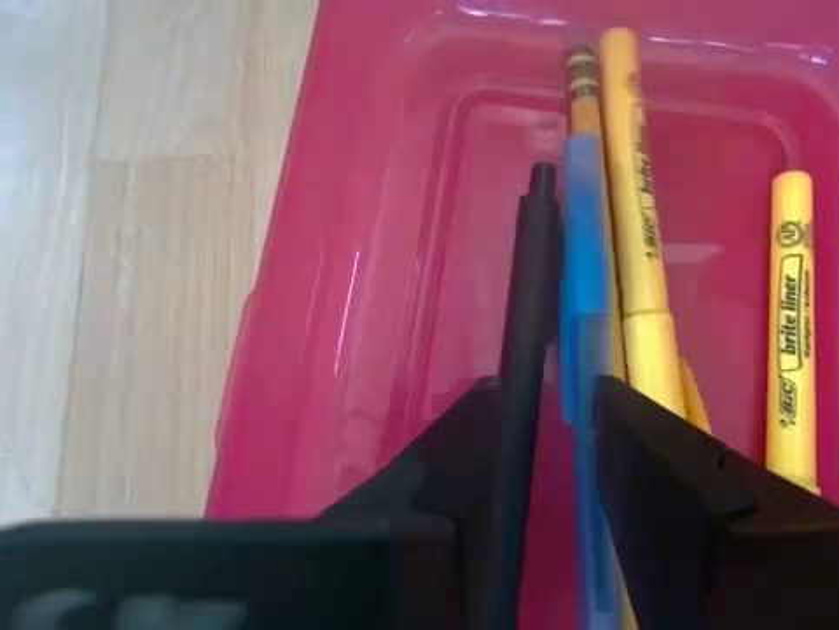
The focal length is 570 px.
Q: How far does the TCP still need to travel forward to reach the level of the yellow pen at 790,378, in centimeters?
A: Approx. 2.4 cm.
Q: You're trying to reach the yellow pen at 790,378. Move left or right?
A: For the yellow pen at 790,378, it's right.
